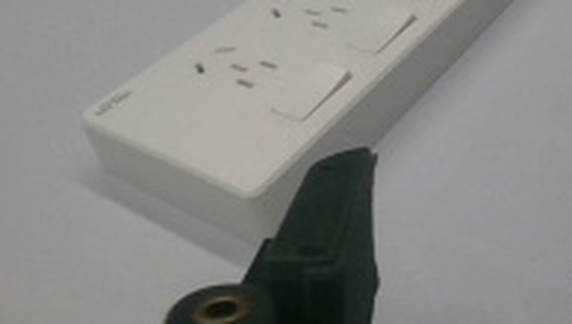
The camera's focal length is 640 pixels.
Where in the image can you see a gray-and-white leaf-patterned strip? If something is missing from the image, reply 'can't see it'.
can't see it
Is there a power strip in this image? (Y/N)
Y
